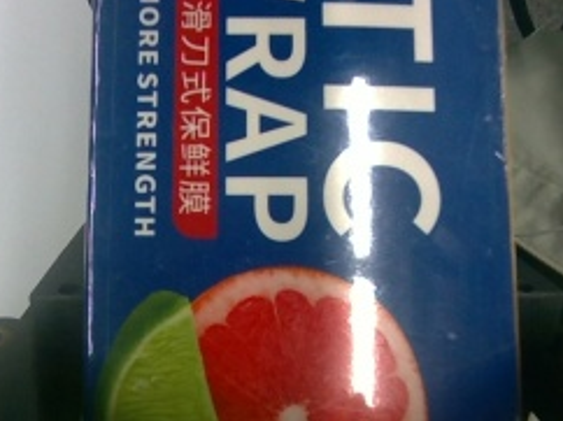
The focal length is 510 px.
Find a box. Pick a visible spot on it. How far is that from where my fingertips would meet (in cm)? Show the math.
Where the fingertips would meet: pixel (259, 236), depth: about 10.8 cm
Box: pixel (303, 357), depth: about 6.3 cm
Ahead = object depth - fingertip depth = 6.3 - 10.8 = -4.5 cm
Right of the fingertips: about 0.3 cm
Down from the fingertips: about 1.7 cm
Straight-line distance = sqrt(ahead^2 + right^2 + down^2) = sqrt((-4.5)^2 + 0.3^2 + 1.7^2) = 4.8 cm
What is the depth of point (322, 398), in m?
0.062
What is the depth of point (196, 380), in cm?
6.2
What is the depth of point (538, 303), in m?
0.078
